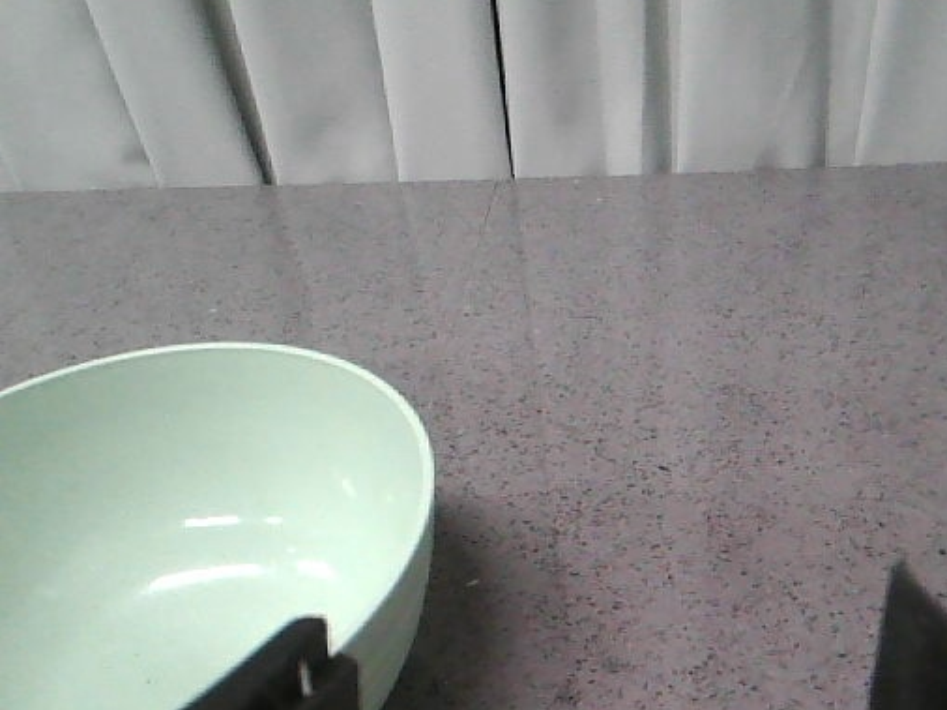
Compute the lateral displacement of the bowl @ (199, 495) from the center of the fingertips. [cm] left: 16.4
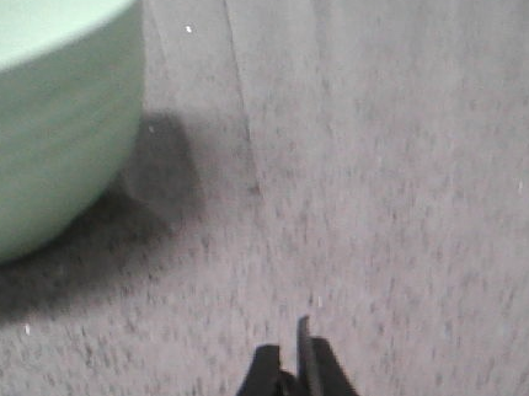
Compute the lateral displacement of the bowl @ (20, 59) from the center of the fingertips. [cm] left: 8.9
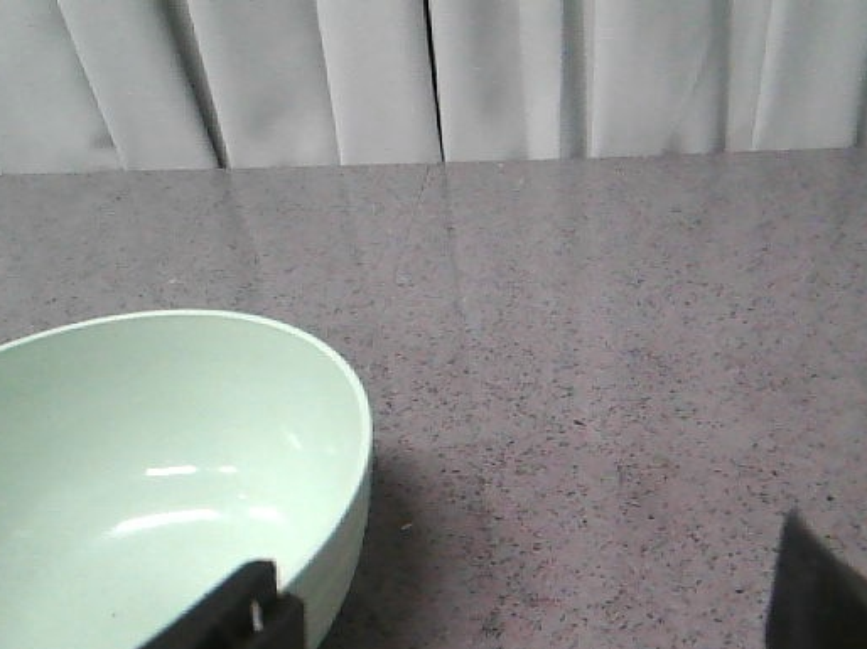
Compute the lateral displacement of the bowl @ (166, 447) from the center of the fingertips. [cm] left: 16.2
